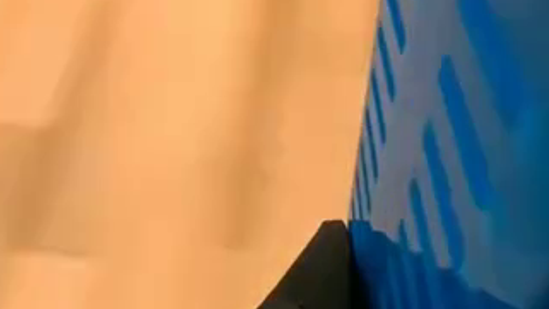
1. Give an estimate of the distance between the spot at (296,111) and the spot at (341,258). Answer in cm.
Just about 29.3 centimetres.
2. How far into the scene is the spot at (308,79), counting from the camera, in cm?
Looks like 38.7 centimetres.
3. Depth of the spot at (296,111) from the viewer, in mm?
Close to 376 millimetres.
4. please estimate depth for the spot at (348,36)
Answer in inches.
15.9 inches or so.
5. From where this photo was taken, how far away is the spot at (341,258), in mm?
86 millimetres or so.
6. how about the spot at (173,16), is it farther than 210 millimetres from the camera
Yes
